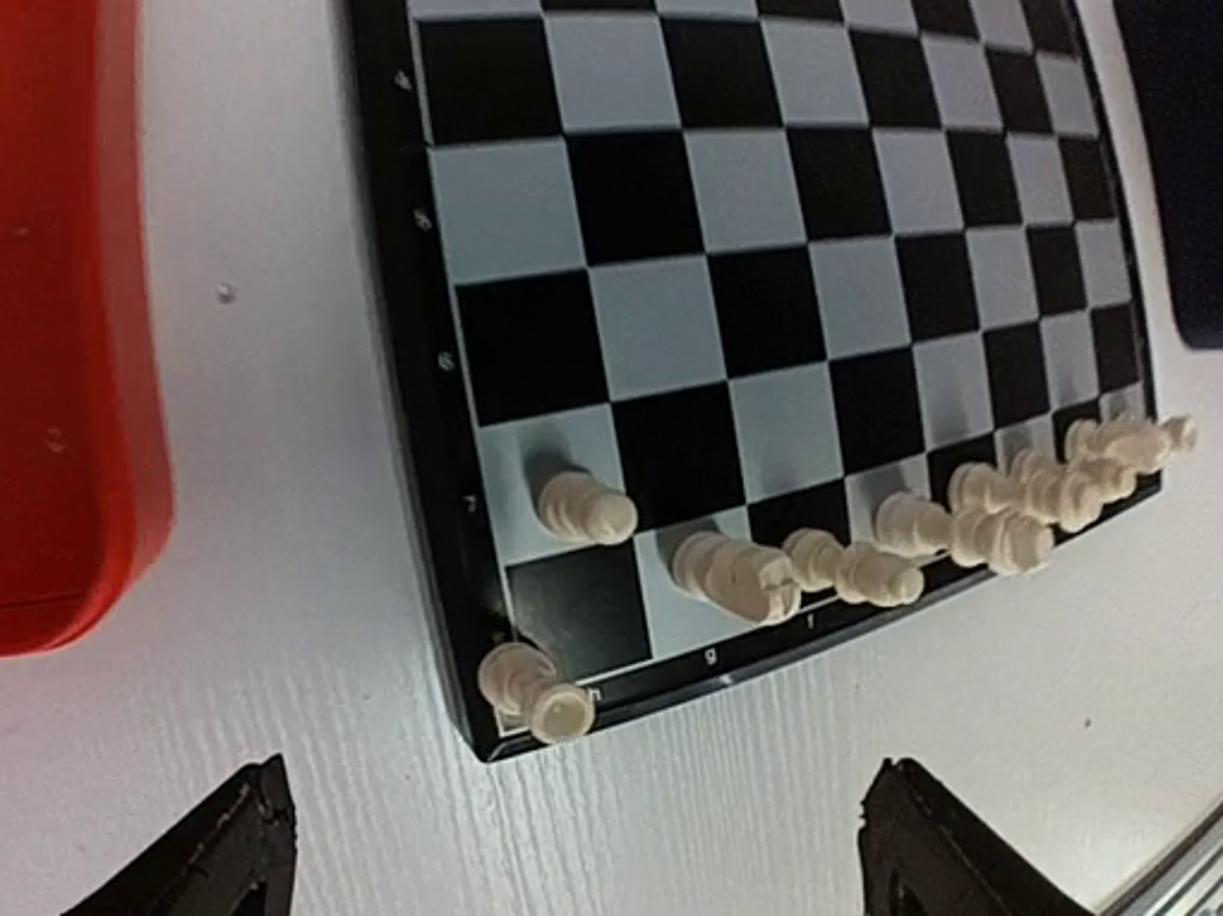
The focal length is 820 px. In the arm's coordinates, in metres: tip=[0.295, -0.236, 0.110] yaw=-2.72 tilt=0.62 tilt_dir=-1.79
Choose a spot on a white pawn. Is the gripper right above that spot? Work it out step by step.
White pawn: at (521, 684)
Spot straight below the gripper: (413, 634)
Offset right in the picture ≈ 0.016 m
Offset up in the picture ≈ -0.005 m
Picture right, in the arm's axes = (cos(yaw), sin(yaw)) = (cos(-2.72), sin(-2.72)) = (-0.912, -0.409)
Picture up, in the arm's axes = (-sin(yaw), cos(yaw)) = (0.409, -0.912)
Move = offset right × picture right + offset up × picture up = 0.016 × (-0.912, -0.409) + (-0.005) × (0.409, -0.912) = (-0.017, -0.002) m
New position = tip + move = (0.295, -0.236) + (-0.017, -0.002) = (0.278, -0.238) m
Length of the move = √((-0.017)² + (-0.002)²) = 0.017 m
Lined up (within 0.02 m)? 0.017 < 0.02, so yes
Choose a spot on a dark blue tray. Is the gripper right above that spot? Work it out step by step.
Dark blue tray: at (1219, 44)
Spot straight below the gripper: (413, 634)
Offset right in the picture ≈ 0.309 m
Offset up in the picture ≈ 0.210 m
Picture right, in the arm's axes = (cos(yaw), sin(yaw)) = (cos(-2.72), sin(-2.72)) = (-0.912, -0.409)
Picture up, in the arm's axes = (-sin(yaw), cos(yaw)) = (0.409, -0.912)
Move = offset right × picture right + offset up × picture up = 0.309 × (-0.912, -0.409) + 0.210 × (0.409, -0.912) = (-0.196, -0.318) m
New position = tip + move = (0.295, -0.236) + (-0.196, -0.318) = (0.099, -0.554) m
Length of the move = √((-0.196)² + (-0.318)²) = 0.374 m
Lined up (within 0.02 m)? 0.374 ≥ 0.02, so no
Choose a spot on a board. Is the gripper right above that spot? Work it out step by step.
Board: at (751, 212)
Spot straight below the gripper: (413, 634)
Offset right in the picture ≈ 0.081 m
Offset up in the picture ≈ 0.105 m
Picture right, in the arm's axes = (cos(yaw), sin(yaw)) = (cos(-2.72), sin(-2.72)) = (-0.912, -0.409)
Picture up, in the arm's axes = (-sin(yaw), cos(yaw)) = (0.409, -0.912)
Move = offset right × picture right + offset up × picture up = 0.081 × (-0.912, -0.409) + 0.105 × (0.409, -0.912) = (-0.031, -0.129) m
New position = tip + move = (0.295, -0.236) + (-0.031, -0.129) = (0.264, -0.365) m
Length of the move = √((-0.031)² + (-0.129)²) = 0.133 m
Lined up (within 0.02 m)? 0.133 ≥ 0.02, so no
